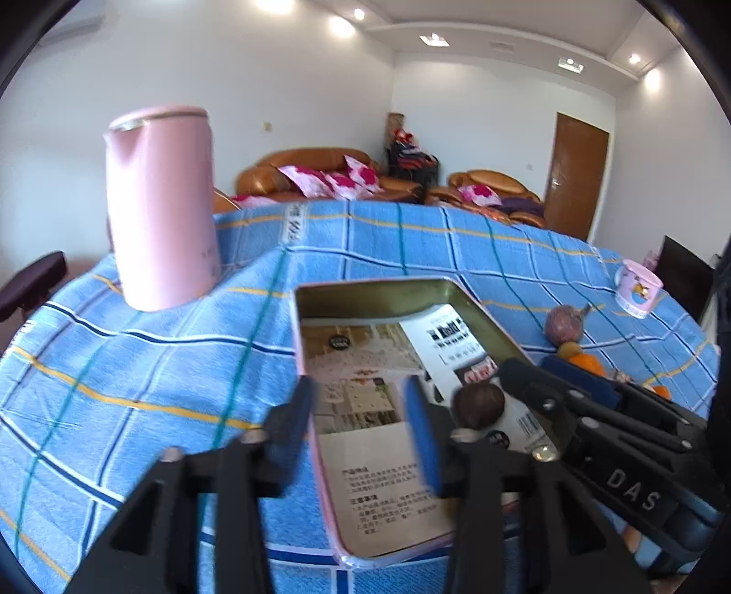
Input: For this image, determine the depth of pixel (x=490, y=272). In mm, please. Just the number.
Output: 371
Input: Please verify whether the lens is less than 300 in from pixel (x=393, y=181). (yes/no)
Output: Yes
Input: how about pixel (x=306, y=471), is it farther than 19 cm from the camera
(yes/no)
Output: No
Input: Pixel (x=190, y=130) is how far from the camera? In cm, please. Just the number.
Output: 19.7
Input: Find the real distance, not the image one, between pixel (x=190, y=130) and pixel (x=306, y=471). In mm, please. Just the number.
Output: 310
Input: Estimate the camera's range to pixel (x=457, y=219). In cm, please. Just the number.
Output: 41.5
